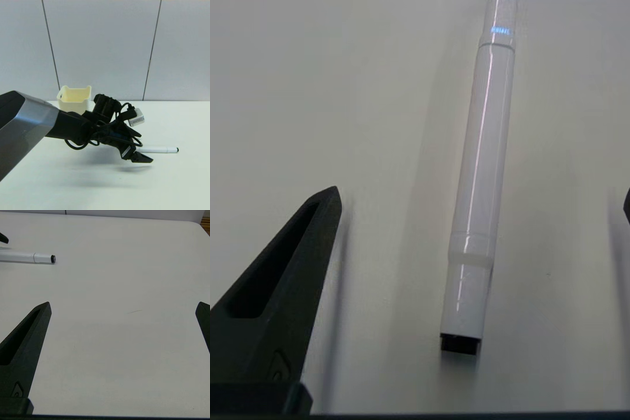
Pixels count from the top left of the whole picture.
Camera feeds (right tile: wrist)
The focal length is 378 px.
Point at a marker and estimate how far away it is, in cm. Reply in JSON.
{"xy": [480, 175], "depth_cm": 14.1}
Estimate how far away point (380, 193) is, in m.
0.15
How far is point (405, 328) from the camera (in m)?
0.13
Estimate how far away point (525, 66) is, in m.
0.17
